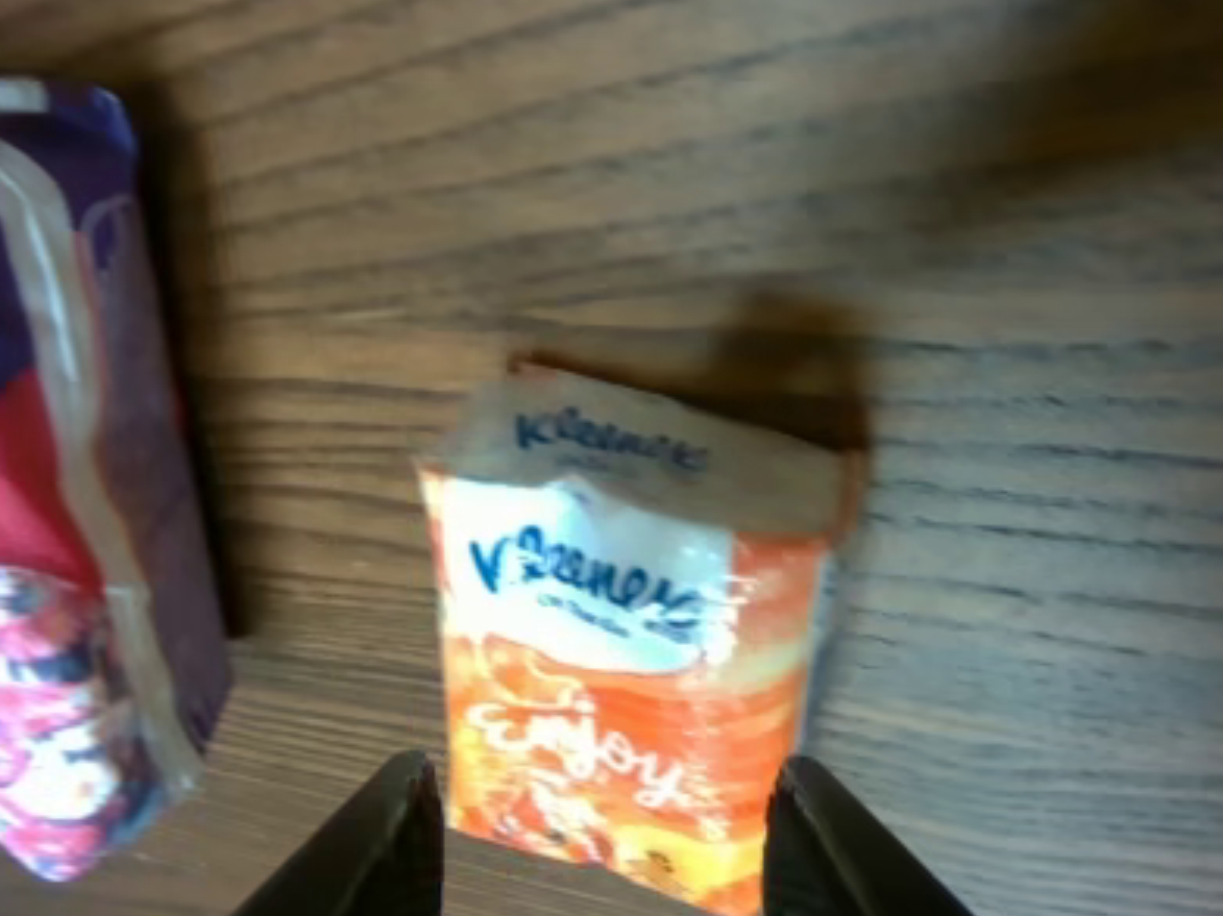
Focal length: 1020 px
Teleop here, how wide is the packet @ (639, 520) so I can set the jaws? 4.8 centimeters
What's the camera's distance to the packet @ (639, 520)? 11.7 centimeters
